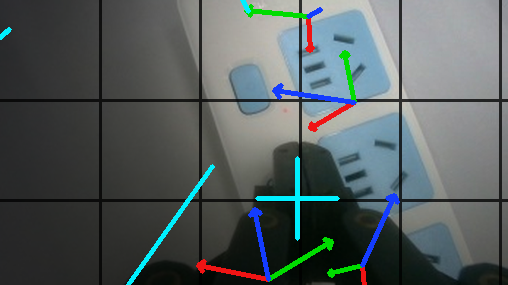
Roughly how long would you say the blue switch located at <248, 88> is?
About 1.8 centimetres, I think.
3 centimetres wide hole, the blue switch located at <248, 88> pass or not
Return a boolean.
True
